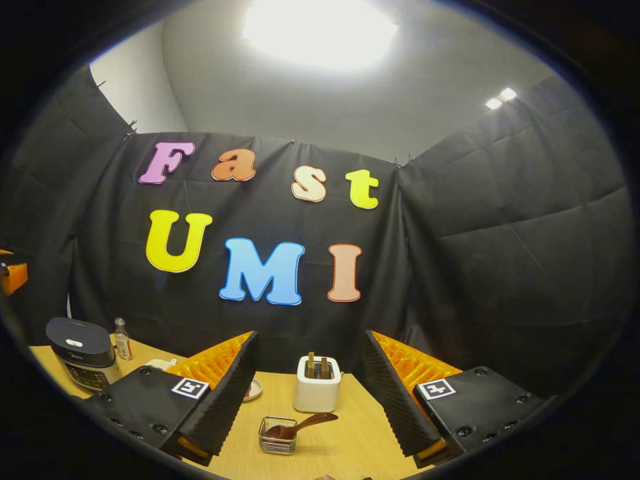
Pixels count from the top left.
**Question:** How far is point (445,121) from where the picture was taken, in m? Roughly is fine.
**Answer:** Estimated at 2.12 metres.

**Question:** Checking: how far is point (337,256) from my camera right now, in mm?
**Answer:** Point (337,256) sits about 1045 millimetres away.

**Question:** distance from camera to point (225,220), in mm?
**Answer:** 961 millimetres.

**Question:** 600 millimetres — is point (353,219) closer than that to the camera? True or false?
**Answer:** false

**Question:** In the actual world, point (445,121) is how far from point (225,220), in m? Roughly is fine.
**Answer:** Best guess: 3.01 metres.

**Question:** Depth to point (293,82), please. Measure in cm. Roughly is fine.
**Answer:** I'd say 205 centimetres.

